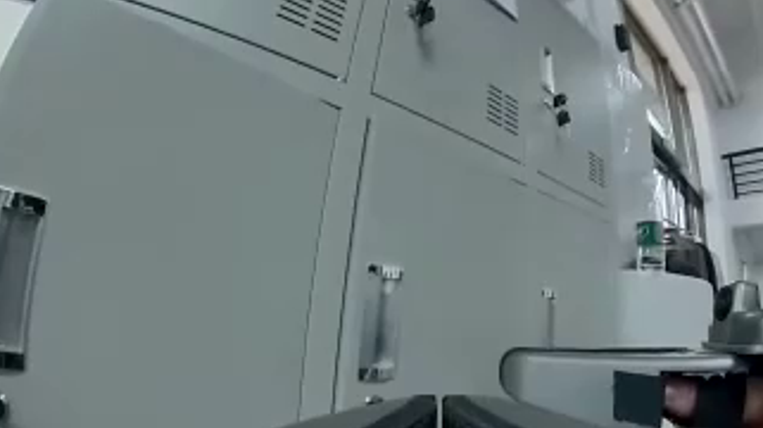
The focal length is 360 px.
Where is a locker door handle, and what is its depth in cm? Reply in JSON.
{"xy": [379, 336], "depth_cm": 32.8}
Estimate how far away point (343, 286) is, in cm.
31.6
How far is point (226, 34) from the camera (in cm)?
27.2
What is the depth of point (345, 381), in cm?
30.0
